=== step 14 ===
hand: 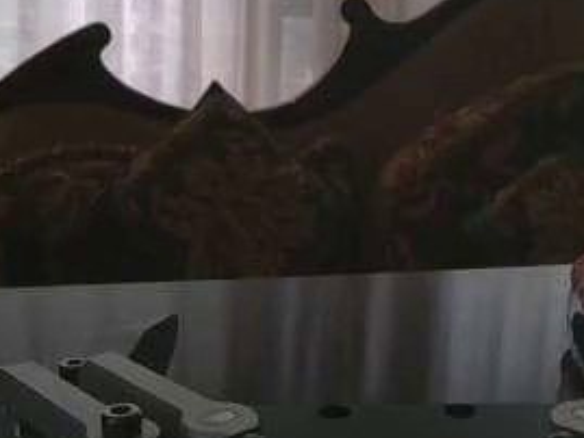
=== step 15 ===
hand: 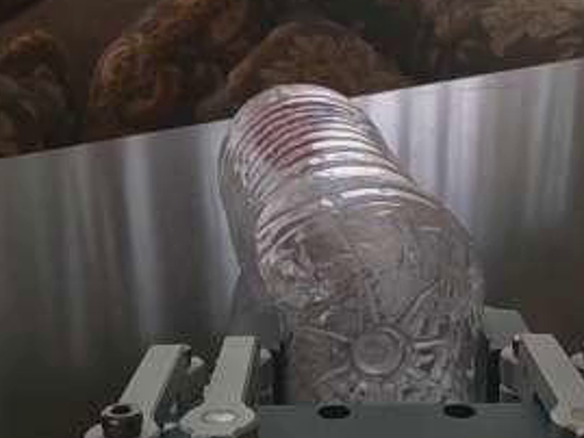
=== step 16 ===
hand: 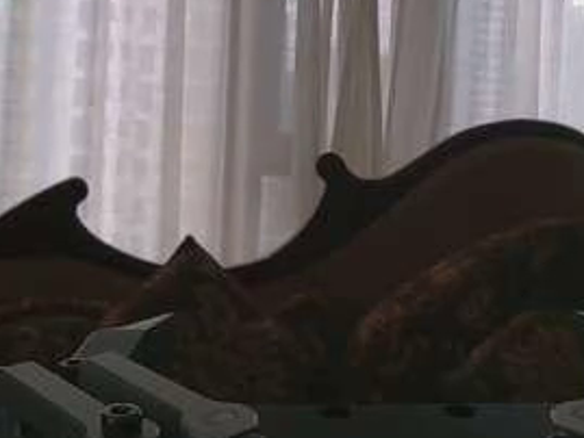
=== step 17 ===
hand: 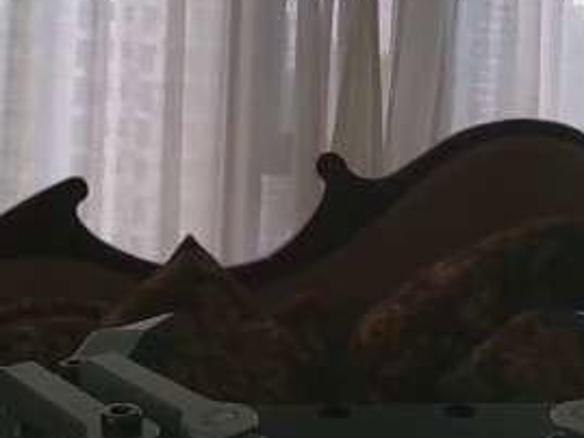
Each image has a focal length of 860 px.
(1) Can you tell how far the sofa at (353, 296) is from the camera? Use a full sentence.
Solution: The estimated depth of the sofa at (353, 296) from the camera is 182 centimeters.
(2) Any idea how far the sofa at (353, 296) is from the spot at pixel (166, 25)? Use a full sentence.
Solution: distance from the sofa at (353, 296) to the spot at pixel (166, 25) is roughly 101 centimeters
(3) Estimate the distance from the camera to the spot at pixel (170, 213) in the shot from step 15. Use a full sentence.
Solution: The depth of the spot at pixel (170, 213) in the shot from step 15 is 35 centimeters.
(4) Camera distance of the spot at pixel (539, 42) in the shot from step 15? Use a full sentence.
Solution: Seen from the camera, the spot at pixel (539, 42) in the shot from step 15 lies at a depth of 142 centimeters.
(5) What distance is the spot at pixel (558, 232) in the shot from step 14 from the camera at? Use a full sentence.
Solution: From the lens, the spot at pixel (558, 232) in the shot from step 14 is about 155 centimeters away.
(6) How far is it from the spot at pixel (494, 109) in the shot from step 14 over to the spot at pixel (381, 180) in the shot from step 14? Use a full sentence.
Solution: The distance separating the spot at pixel (494, 109) in the shot from step 14 and the spot at pixel (381, 180) in the shot from step 14 is roughly 28 centimeters.
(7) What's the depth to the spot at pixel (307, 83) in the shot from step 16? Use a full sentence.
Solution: From the lens, the spot at pixel (307, 83) in the shot from step 16 is about 248 centimeters away.
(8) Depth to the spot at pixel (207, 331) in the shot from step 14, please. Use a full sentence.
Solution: The z-distance from the camera to the spot at pixel (207, 331) in the shot from step 14 is 53 centimeters.
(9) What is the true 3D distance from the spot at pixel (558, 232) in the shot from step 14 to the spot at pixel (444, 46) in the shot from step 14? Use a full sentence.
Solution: Measured point to point, the spot at pixel (558, 232) in the shot from step 14 and the spot at pixel (444, 46) in the shot from step 14 are 54 centimeters apart.
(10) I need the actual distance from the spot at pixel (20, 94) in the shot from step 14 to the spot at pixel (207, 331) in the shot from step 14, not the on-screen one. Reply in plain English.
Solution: Straight-line distance, the spot at pixel (20, 94) in the shot from step 14 to the spot at pixel (207, 331) in the shot from step 14: 131 centimeters.
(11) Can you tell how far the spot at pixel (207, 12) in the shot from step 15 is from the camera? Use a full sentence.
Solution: The spot at pixel (207, 12) in the shot from step 15 sits 150 centimeters from the camera.
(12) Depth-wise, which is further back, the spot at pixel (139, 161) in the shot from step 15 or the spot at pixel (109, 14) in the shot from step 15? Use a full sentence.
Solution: Given the spot at pixel (139, 161) in the shot from step 15 and the spot at pixel (109, 14) in the shot from step 15, the farther one from the lens is the spot at pixel (109, 14) in the shot from step 15.
